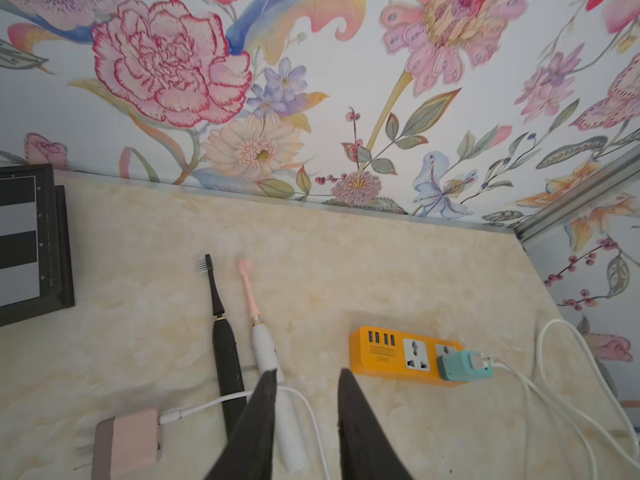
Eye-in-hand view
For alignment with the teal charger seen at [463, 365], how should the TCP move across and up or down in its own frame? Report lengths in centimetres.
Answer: 17.7 centimetres right and 17.7 centimetres down
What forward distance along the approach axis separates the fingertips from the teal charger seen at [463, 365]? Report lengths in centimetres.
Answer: roughly 14.9 centimetres
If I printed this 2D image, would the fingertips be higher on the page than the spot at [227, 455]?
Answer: yes
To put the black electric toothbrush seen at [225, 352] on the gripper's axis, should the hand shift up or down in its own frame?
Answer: down
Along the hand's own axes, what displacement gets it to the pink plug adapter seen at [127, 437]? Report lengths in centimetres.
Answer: 15.2 centimetres left, 15.6 centimetres down and 6.7 centimetres forward
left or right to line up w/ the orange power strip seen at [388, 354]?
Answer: right
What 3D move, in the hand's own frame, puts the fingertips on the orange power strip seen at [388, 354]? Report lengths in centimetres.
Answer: 9.8 centimetres right, 18.5 centimetres down and 17.1 centimetres forward
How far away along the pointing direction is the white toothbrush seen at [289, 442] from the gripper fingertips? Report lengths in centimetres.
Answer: roughly 8.8 centimetres
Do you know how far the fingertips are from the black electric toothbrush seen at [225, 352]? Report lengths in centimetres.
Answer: roughly 21.9 centimetres
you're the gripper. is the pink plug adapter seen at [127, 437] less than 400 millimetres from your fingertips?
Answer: yes
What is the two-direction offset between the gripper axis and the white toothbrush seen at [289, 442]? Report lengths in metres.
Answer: 0.019 metres left and 0.204 metres down
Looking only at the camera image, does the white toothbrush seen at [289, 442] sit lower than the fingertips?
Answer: yes
